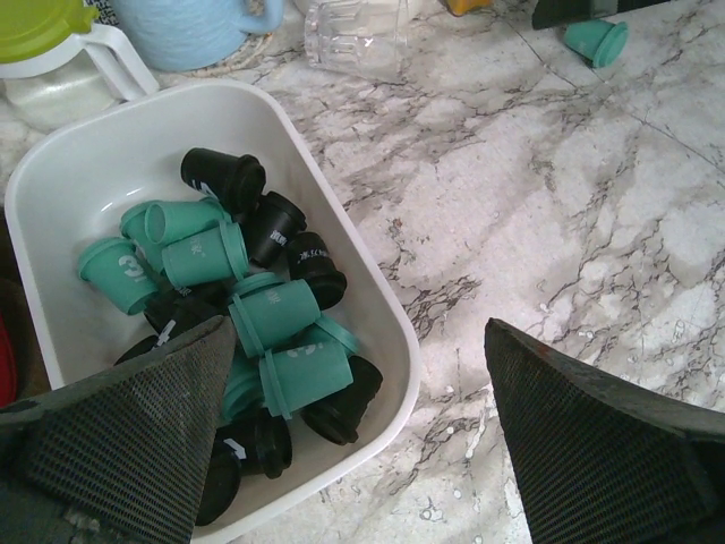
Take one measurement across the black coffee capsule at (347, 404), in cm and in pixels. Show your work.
True size: about 4.6 cm
Edges: (320, 434), (378, 371)
Size in the image = sqrt((378 - 320)^2 + (434 - 371)^2) = 86 px
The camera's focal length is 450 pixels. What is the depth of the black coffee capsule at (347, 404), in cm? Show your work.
Distance from the camera = focal length * true size / size in the image = 450 * 4.6 / 86 = 24.1 cm
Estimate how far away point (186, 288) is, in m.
0.26
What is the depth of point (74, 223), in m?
0.28
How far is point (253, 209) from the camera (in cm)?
27.8
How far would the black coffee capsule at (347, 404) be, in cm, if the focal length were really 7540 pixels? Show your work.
Distance from the camera = focal length * true size / size in the image = 7540 * 4.6 / 86 = 403.3 cm
